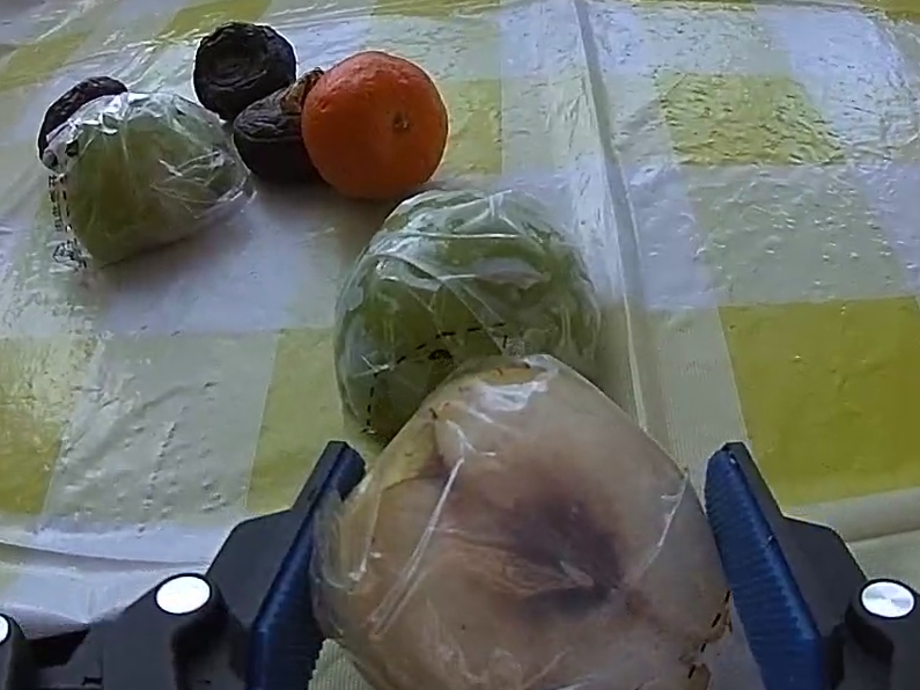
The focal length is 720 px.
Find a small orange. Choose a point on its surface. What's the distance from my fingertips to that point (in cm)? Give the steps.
Where the fingertips would meet: at (542, 478), depth ≈ 12.9 cm
Small orange: at (372, 122), depth ≈ 18.2 cm
Ahead = object depth - fingertip depth = 18.2 - 12.9 = 5.3 cm
Right of the fingertips ≈ -4.4 cm
Down from the fingertips ≈ -7.9 cm
Total distance = √(ahead² + right² + down²) = √(5.3² + (-4.4)² + (-7.9)²) = 10.5 cm
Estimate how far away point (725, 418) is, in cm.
15.3
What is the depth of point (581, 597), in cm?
9.3
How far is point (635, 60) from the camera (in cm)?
25.8
